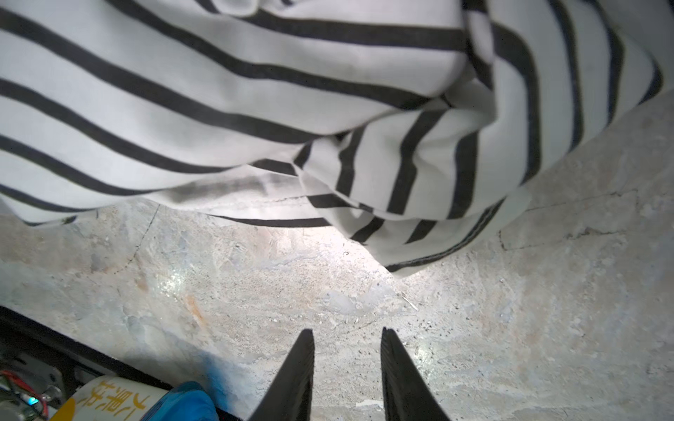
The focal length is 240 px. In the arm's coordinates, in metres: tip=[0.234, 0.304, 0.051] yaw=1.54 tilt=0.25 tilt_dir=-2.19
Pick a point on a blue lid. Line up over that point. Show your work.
Blue lid: pixel (186, 404)
Where the gripper would land: (358, 273)
Error right in the image ≈ -0.122 m
Error up in the image ≈ -0.106 m
Image right, in the arm's axes = (cos(yaw), sin(yaw)) = (cos(1.54), sin(1.54)) = (0.031, 1.000)
Image up, in the arm's axes = (-sin(yaw), cos(yaw)) = (-1.000, 0.031)
Move = error right × image right + error up × image up = -0.122 × (0.031, 1.000) + (-0.106) × (-1.000, 0.031) = (0.102, -0.125) m
Target = tip + move = (0.234, 0.304) + (0.102, -0.125) = (0.336, 0.179) m
Distance to move = √(0.102² + (-0.125)²) = 0.161 m
Already lined up (within 0.02 m)? 0.161 ≥ 0.02, so no
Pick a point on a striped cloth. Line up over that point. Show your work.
Striped cloth: pixel (377, 119)
Where the gripper would land: (358, 273)
Error right in the image ≈ 0.010 m
Error up in the image ≈ 0.079 m
Image right, in the arm's axes = (cos(yaw), sin(yaw)) = (cos(1.54), sin(1.54)) = (0.031, 1.000)
Image up, in the arm's axes = (-sin(yaw), cos(yaw)) = (-1.000, 0.031)
Move = error right × image right + error up × image up = 0.010 × (0.031, 1.000) + 0.079 × (-1.000, 0.031) = (-0.079, 0.012) m
Target = tip + move = (0.234, 0.304) + (-0.079, 0.012) = (0.155, 0.316) m
Distance to move = √((-0.079)² + 0.012²) = 0.080 m
Already lined up (within 0.02 m)? 0.080 ≥ 0.02, so no
